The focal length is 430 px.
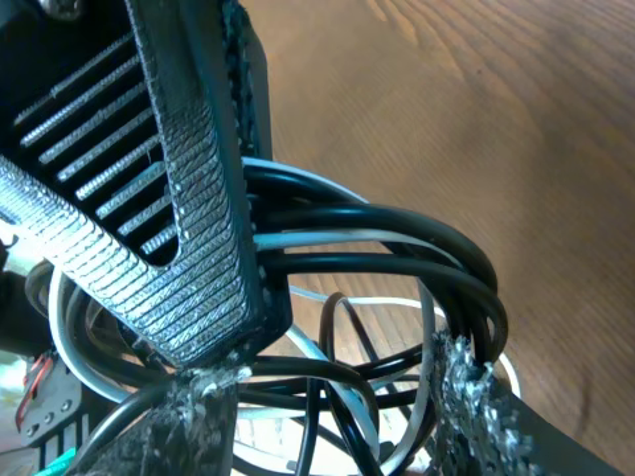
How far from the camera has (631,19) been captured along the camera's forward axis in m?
0.288

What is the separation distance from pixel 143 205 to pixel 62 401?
1.185ft

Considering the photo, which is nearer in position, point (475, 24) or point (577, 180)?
point (577, 180)

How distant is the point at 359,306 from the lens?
28.7cm

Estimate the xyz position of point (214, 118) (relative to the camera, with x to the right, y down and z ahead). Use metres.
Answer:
(-0.015, -0.018, 0.063)

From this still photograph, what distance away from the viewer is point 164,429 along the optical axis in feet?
0.215

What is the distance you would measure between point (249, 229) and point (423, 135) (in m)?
0.292

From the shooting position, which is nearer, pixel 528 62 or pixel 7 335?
pixel 528 62

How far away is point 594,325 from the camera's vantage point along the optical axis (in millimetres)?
215

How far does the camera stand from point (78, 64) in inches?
2.71

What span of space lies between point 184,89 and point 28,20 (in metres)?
0.028

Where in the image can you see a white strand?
(360,237)

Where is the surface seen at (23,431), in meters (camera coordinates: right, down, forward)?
(-0.242, 0.159, 0.354)

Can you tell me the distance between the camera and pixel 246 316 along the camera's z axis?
0.201 feet

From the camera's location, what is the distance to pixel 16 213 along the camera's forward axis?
6.6 cm

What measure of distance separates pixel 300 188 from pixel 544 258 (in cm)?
21.5

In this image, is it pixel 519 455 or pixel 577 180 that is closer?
pixel 519 455

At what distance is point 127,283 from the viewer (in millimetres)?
62
